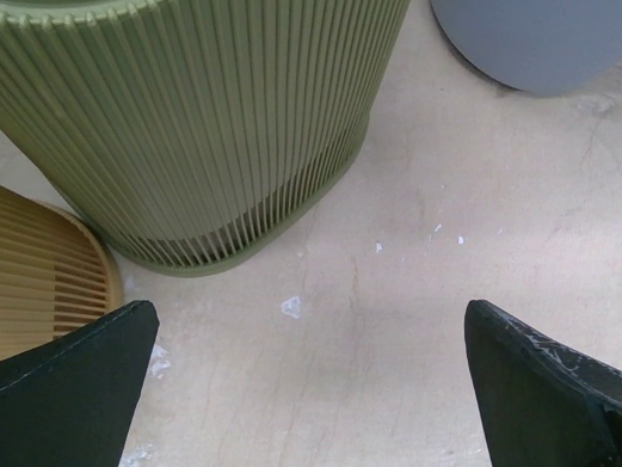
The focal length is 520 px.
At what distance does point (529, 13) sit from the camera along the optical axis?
1.131 feet

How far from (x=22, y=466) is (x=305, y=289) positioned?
12.81 inches

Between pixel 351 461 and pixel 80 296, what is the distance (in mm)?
227

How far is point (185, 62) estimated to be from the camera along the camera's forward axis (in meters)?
0.143

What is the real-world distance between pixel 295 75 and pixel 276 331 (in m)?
0.245

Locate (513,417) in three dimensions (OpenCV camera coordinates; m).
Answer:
(0.044, 0.039, 0.108)

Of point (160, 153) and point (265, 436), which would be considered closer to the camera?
point (160, 153)

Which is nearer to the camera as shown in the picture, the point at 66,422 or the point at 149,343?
the point at 66,422

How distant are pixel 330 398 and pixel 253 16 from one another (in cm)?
31.4

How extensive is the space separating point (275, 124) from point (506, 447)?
0.158 metres

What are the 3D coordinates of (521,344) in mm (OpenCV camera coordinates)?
(44, 23, 105)

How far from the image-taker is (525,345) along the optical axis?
104 millimetres

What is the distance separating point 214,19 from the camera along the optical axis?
0.442 feet

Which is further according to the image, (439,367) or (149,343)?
(439,367)

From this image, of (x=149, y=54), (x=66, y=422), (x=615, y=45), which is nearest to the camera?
(x=66, y=422)

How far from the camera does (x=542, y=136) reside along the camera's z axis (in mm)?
457

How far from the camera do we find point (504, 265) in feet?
1.409

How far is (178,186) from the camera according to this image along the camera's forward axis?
0.222 metres

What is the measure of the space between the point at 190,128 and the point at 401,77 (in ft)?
1.039

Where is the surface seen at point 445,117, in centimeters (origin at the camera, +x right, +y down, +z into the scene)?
(12.0, -10.3, 44.9)

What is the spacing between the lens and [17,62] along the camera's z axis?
127 mm

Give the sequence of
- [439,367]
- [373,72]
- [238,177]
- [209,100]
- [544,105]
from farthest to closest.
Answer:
[544,105]
[439,367]
[373,72]
[238,177]
[209,100]

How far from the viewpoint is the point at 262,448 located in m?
0.383
